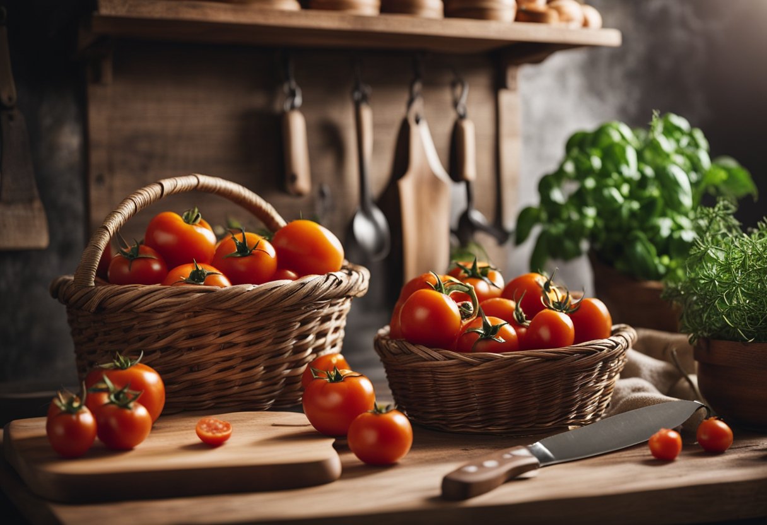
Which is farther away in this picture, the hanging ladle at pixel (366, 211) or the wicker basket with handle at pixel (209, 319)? the hanging ladle
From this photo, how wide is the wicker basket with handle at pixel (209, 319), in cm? roughly 30.7 cm
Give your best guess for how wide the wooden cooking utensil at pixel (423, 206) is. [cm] roughly 7.4 cm
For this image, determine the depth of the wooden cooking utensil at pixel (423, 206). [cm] roughly 192.0 cm
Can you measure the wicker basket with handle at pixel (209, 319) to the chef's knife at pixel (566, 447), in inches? roughly 14.9 in
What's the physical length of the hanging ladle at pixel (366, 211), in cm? roughly 29.4 cm
